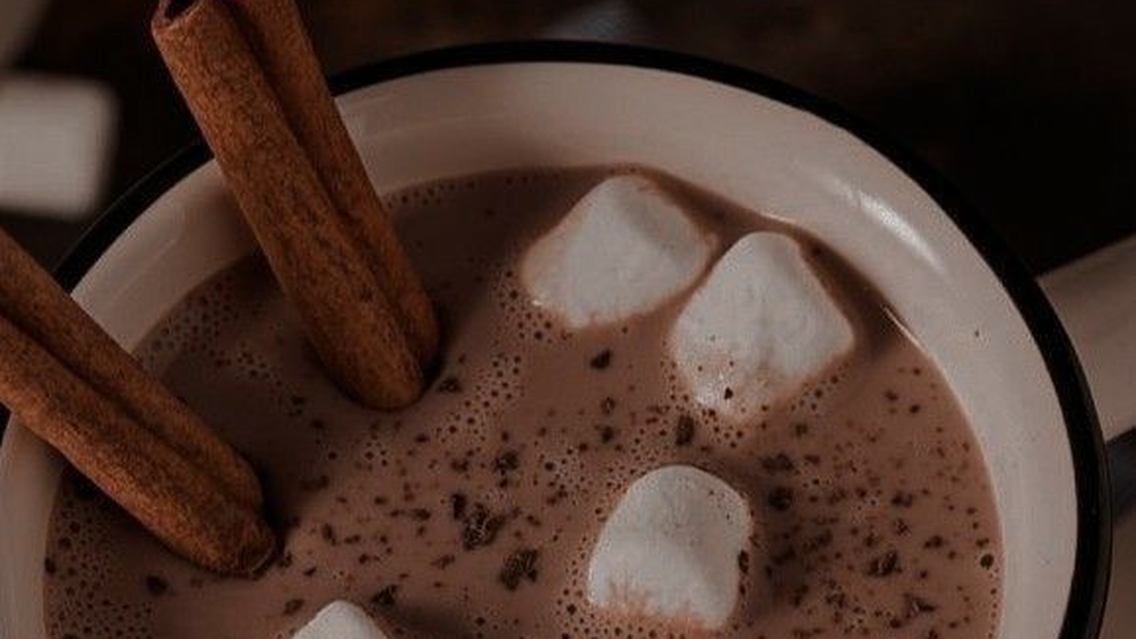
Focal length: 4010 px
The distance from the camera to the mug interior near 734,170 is 334 millimetres.
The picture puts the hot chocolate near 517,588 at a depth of 317 millimetres.
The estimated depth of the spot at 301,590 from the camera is 319 millimetres.
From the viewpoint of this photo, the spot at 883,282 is 330 millimetres away.
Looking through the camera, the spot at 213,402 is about 331 millimetres away.
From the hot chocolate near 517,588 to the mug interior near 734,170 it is 43 millimetres.
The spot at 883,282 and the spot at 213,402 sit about 56 millimetres from each other.
